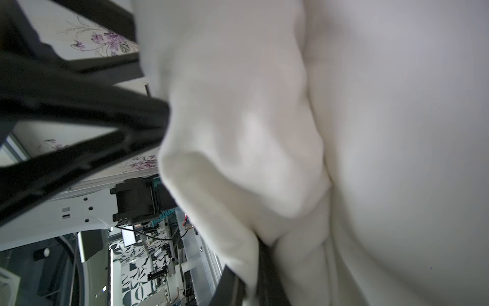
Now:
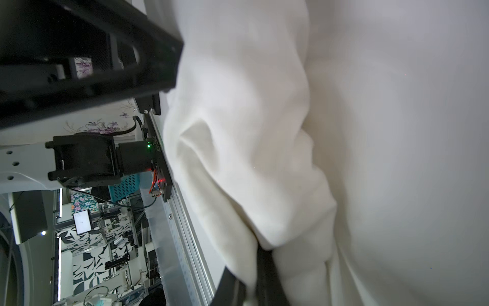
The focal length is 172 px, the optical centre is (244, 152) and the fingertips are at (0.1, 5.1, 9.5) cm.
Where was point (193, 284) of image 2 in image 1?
out of view
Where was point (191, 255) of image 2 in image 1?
[217, 278]
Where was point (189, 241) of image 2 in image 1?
[216, 269]
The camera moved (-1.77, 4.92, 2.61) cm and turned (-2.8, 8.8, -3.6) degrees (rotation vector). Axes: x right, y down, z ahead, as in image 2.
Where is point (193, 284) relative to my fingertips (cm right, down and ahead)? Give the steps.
Same point in image 1: out of view, so can't triangulate
Depth by eye ≈ 28.8 cm
Right of the camera ≈ -8.6 cm
Down from the camera ≈ 20.7 cm
From the fingertips = (right, down, depth) - fingertips = (-8.6, 20.7, 28.8) - (0.1, 5.1, 9.5) = (-8.7, 15.6, 19.3) cm
Is that point where the fingertips would close? no
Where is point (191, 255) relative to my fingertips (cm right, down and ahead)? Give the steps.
Same point in image 1: (217, 278)
Lens distortion: small, but non-square pixels can throw off triangulation
Depth by eye ≈ 27.2 cm
Right of the camera ≈ -8.4 cm
Down from the camera ≈ 15.3 cm
From the fingertips = (right, down, depth) - fingertips = (-8.4, 15.3, 27.2) - (0.1, 5.1, 9.5) = (-8.5, 10.2, 17.7) cm
Is that point where the fingertips would close? no
